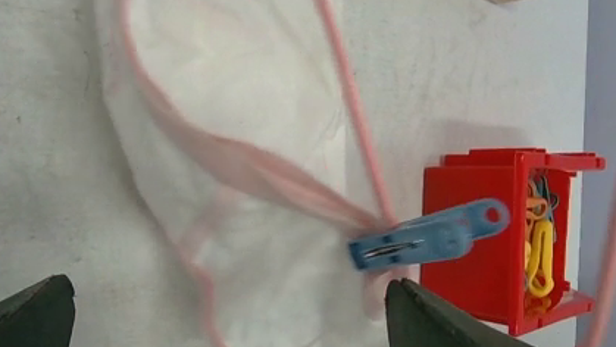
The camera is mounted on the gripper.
To bring the tool in line with the blue clothespin at <428, 235>, nudge it right.
The approach depth from the fingertips to the blue clothespin at <428, 235> is about 3.5 cm.
